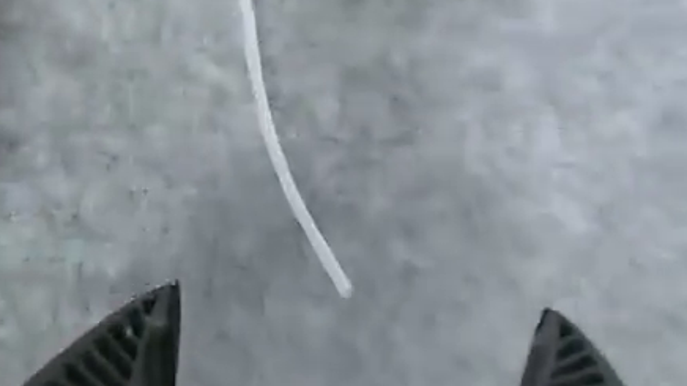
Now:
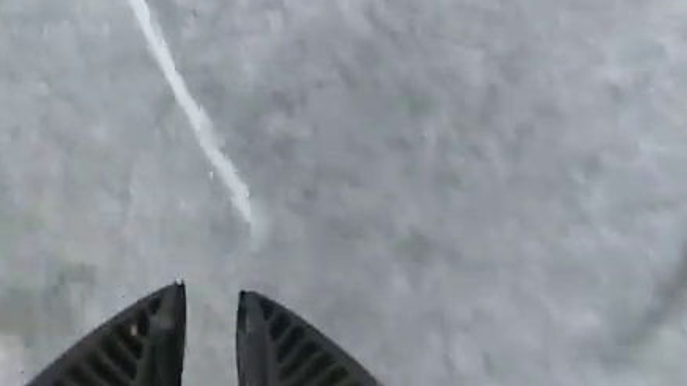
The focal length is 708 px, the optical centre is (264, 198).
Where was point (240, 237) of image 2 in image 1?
[360, 356]
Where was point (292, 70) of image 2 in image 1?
[418, 201]
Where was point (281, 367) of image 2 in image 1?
on the gripper
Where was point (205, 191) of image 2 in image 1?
[331, 307]
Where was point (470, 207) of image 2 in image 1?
hidden
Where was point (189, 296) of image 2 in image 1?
out of view
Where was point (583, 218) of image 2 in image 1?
[671, 371]
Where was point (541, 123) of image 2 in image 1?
[635, 276]
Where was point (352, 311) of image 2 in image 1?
out of view
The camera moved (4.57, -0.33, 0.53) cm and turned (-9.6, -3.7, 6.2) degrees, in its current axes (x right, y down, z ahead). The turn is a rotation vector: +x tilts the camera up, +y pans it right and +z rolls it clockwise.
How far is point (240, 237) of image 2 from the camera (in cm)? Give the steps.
Match in image 1: (360, 356)
Lens distortion: small
Without the rotation = (360, 356) rotated by (9.6, 3.7, -6.2) degrees = (414, 223)
Parallax in x = 414 - 240 = 174 px
Pixels from centre = 414 - 264 = 150 px
Depth = (focal length * move right - pixels from centre * move ahead) / parallax = (708 * 4.57 - 150 * 0.53) / 174 = (3235.56 - 79.5) / 174 = 3156.06 / 174 = 18.1 cm
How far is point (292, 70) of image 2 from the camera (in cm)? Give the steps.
Match in image 1: (418, 201)
Lens distortion: small
Without the rotation = (418, 201) rotated by (9.6, 3.7, -6.2) degrees = (462, 61)
Parallax in x = 462 - 292 = 170 px
Pixels from centre = 462 - 264 = 198 px
Depth = (focal length * move right - pixels from centre * move ahead) / parallax = (708 * 4.57 - 198 * 0.53) / 170 = (3235.56 - 104.94) / 170 = 3130.62 / 170 = 18.4 cm
